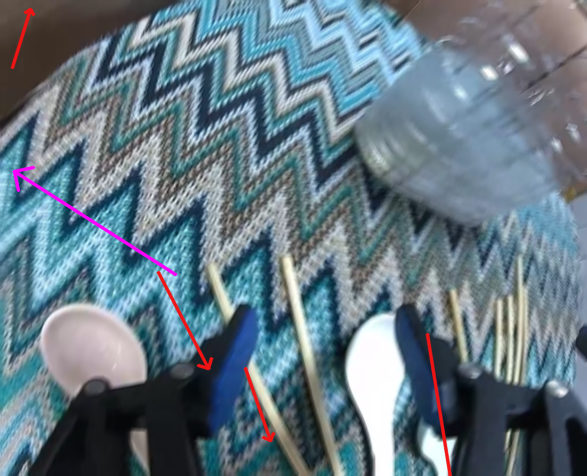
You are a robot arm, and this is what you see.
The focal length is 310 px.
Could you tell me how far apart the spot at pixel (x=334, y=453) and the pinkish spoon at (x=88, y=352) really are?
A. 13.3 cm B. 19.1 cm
A. 13.3 cm
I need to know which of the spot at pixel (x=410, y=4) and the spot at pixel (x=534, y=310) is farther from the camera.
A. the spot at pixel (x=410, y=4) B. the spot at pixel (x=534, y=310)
A. the spot at pixel (x=410, y=4)
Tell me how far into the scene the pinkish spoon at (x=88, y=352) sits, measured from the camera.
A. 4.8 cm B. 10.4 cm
B. 10.4 cm
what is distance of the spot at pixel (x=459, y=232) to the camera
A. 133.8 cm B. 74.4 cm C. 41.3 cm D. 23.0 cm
D. 23.0 cm
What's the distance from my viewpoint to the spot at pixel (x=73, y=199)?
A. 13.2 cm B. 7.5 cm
A. 13.2 cm
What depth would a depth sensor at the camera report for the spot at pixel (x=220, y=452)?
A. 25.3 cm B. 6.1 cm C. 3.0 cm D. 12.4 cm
D. 12.4 cm
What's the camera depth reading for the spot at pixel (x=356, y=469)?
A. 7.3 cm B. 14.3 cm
B. 14.3 cm
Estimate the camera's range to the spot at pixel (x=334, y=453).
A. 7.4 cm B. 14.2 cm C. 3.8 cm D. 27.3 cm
B. 14.2 cm
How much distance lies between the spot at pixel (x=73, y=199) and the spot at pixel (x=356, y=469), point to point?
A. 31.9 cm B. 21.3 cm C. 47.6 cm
B. 21.3 cm
